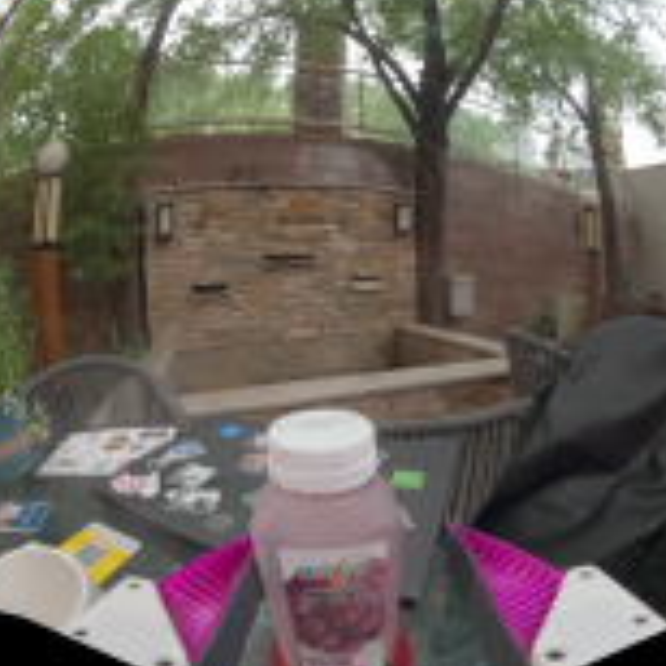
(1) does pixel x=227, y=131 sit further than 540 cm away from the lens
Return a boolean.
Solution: false
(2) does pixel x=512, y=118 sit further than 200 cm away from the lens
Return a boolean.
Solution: true
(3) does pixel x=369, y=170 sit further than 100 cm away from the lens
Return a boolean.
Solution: true
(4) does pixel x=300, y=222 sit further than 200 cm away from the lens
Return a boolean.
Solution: true
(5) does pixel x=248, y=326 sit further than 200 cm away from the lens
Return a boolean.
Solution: true
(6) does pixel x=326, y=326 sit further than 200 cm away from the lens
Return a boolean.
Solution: true
